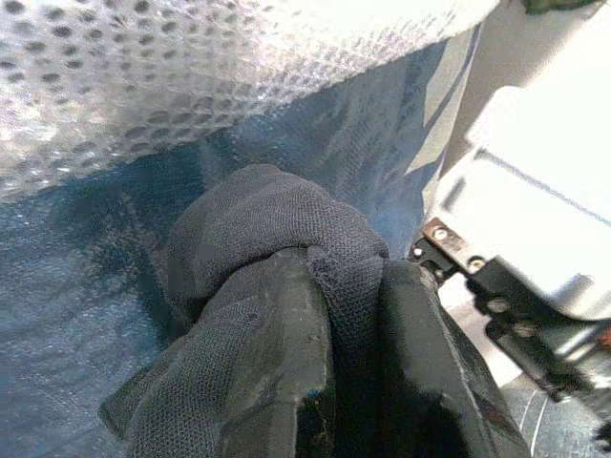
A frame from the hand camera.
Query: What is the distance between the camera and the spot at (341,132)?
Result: 9.0 inches, roughly.
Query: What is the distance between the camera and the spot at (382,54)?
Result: 7.7 inches, roughly.
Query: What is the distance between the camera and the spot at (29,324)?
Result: 6.3 inches, roughly.
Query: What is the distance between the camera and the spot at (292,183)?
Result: 5.0 inches, roughly.
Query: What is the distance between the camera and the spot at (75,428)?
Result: 8.5 inches, roughly.
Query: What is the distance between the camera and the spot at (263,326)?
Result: 2.9 inches, roughly.
